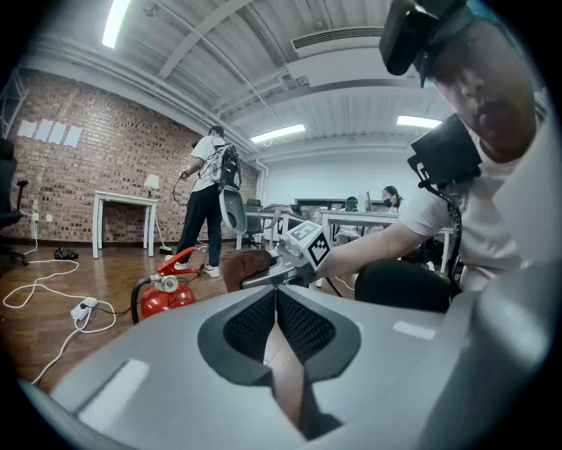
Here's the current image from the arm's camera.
Q: Roughly how far is the spot at pixel column 306, row 203 from the spot at pixel column 335, row 198 in the actual scene? (in feet) Return JSON.
A: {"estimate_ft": 2.2}
Q: How far back from the lens is the spot at pixel column 157, row 221? (in feet) Return JSON.
A: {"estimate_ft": 5.7}
Q: I need to know which is nearer the camera, the spot at pixel column 306, row 203 or the spot at pixel column 162, row 279. Return JSON.
A: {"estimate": "spot at pixel column 162, row 279"}
Q: Compared with the spot at pixel column 212, row 261, is the spot at pixel column 335, row 198 farther from the camera? Return JSON.
A: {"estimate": true}
Q: How far into the scene is the spot at pixel column 301, row 185, counting from the camera? (in feet) Return JSON.
A: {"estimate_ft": 10.3}
Q: Estimate the distance between the camera and the spot at pixel column 381, row 177. (in feet) Return JSON.
A: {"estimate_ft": 7.8}
Q: How far from the spot at pixel column 162, row 279 is the spot at pixel column 381, row 177? (in feet) Return JSON.
A: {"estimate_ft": 11.2}
